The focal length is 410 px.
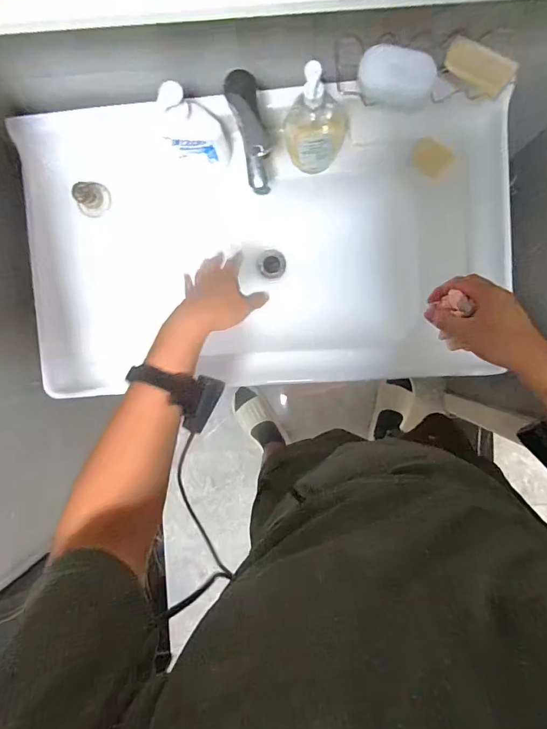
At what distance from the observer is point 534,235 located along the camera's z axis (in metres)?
0.897

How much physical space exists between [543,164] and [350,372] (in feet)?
1.969

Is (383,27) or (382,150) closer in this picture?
(383,27)

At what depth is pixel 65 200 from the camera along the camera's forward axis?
0.736 meters

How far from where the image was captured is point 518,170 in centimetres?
88.6

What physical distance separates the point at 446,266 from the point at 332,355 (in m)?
0.254

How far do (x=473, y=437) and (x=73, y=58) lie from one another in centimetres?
141.7

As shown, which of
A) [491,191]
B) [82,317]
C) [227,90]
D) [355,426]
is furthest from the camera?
[355,426]

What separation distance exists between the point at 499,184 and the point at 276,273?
419 millimetres

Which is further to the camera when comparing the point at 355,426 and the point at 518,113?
the point at 355,426

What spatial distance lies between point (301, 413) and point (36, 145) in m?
1.059

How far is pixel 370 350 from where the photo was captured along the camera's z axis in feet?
2.519

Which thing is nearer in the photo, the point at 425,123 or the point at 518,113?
the point at 425,123

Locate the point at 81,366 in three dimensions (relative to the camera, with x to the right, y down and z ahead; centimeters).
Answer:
(-35.3, 0.4, 77.0)

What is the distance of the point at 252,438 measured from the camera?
1487mm

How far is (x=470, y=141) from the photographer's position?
0.656m

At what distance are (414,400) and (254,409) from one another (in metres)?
0.561

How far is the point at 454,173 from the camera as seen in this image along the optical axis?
67.8cm

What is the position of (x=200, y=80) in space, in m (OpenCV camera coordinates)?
(-0.115, -0.449, 0.659)

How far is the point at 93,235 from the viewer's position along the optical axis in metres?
0.760

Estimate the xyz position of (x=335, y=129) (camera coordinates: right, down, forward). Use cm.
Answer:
(9.7, -36.4, 64.1)

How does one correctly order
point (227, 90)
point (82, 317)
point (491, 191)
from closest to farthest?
point (227, 90) → point (491, 191) → point (82, 317)

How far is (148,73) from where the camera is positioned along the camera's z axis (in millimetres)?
634
